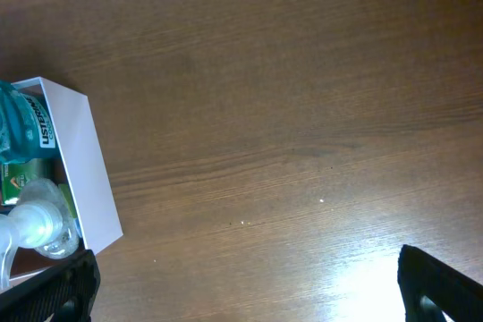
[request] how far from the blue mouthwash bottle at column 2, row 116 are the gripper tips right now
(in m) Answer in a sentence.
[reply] The distance from the fingertips to the blue mouthwash bottle at column 2, row 116 is 0.260 metres.
